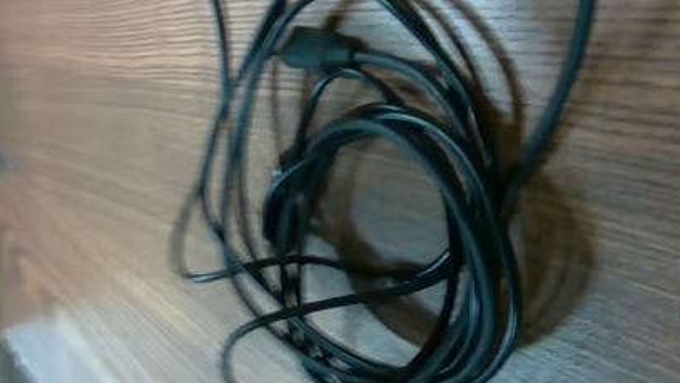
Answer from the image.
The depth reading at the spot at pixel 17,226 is 609 mm.
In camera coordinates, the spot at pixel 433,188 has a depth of 170 mm.
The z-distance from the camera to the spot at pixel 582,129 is 133 mm.
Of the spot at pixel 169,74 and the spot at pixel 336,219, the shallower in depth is the spot at pixel 336,219.
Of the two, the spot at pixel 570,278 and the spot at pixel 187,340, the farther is the spot at pixel 187,340.
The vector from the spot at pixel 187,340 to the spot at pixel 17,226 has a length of 396 mm.
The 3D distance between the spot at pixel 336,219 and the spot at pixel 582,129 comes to 99 mm.
